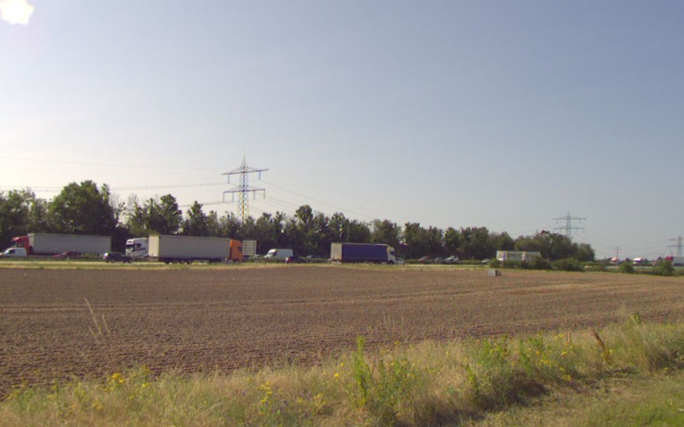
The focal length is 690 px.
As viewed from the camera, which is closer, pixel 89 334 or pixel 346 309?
pixel 89 334

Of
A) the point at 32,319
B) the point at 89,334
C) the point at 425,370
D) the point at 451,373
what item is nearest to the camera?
the point at 451,373

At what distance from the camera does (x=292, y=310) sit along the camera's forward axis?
95.0ft

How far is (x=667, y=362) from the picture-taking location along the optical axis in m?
11.6

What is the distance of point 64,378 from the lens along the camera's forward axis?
9.60 metres

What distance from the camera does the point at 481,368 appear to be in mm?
8165

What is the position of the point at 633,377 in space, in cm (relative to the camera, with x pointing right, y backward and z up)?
(396, -1017, -221)

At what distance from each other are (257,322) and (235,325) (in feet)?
5.98

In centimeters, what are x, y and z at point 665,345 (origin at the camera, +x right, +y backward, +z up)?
(517, -1207, -211)

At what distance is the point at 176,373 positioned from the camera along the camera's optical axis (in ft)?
35.1

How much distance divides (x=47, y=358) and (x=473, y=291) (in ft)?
124

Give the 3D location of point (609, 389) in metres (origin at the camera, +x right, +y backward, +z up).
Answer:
(3.29, -9.18, -2.15)

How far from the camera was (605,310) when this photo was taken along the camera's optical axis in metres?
33.7

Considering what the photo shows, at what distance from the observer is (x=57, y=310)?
23.9 m

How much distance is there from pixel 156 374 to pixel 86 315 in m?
12.4

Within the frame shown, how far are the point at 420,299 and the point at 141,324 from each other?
73.4ft

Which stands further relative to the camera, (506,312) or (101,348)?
(506,312)

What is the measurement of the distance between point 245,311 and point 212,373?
53.9 feet

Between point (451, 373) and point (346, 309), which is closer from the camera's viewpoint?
point (451, 373)

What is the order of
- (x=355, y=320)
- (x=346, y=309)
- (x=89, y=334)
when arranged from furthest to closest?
(x=346, y=309) > (x=355, y=320) > (x=89, y=334)

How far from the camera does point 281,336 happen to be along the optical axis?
17.3m

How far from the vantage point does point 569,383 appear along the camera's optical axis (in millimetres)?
9204

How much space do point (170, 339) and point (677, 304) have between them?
99.6 ft
